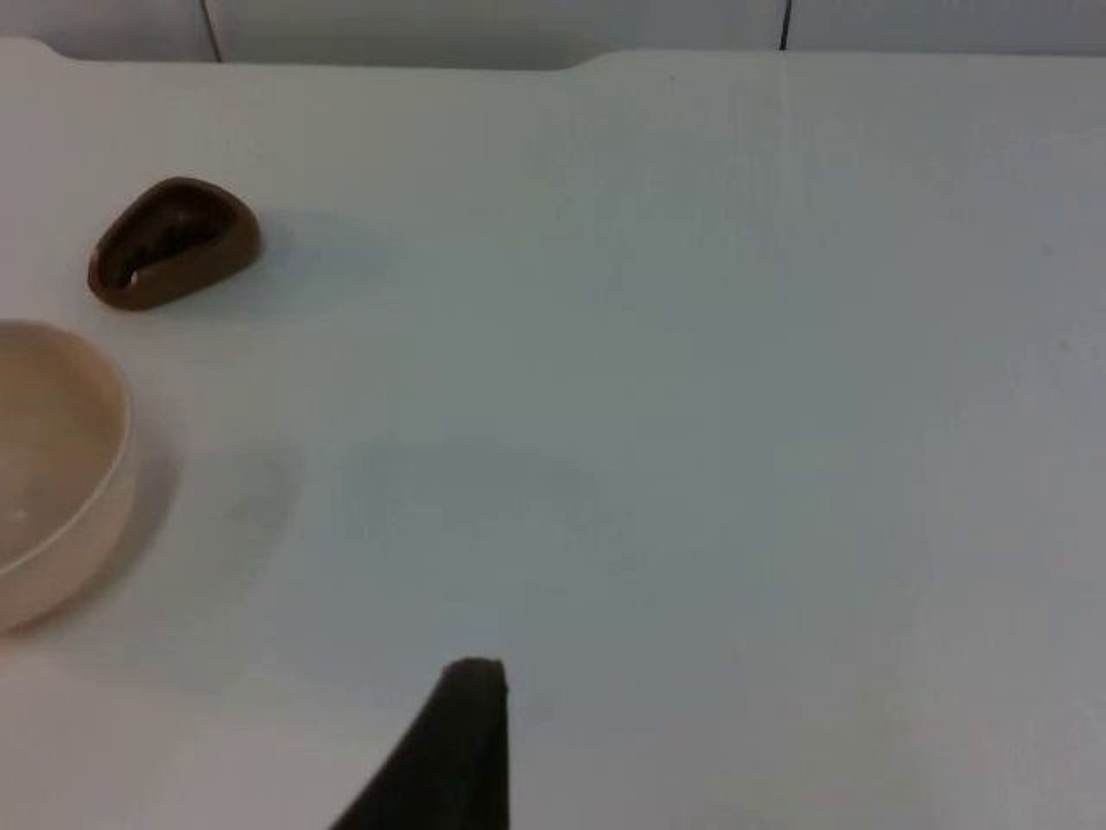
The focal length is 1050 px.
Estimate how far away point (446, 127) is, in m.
0.672
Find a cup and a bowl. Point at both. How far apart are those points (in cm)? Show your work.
Cup: at (173, 242), depth ≈ 57.7 cm
Bowl: at (52, 469), depth ≈ 49.6 cm
Offset across the image ≈ 12.4 cm
Depth offset = 57.7 − 49.6 = 8.1 cm
Total distance = √(offset across the image² + depth offset²) = √(12.4² + 8.1²) = 14.8 cm
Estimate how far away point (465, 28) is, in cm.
72.7
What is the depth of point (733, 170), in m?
0.633
